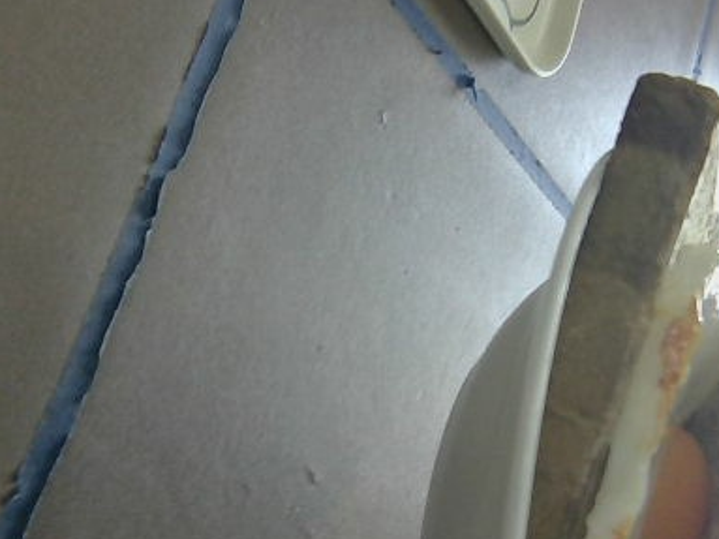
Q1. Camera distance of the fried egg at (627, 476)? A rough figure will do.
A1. 145 millimetres.

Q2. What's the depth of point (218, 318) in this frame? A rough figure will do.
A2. 245 millimetres.

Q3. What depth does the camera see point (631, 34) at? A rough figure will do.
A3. 454 millimetres.

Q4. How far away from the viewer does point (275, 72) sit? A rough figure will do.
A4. 251 millimetres.

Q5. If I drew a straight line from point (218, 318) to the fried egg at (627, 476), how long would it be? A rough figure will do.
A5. 132 millimetres.

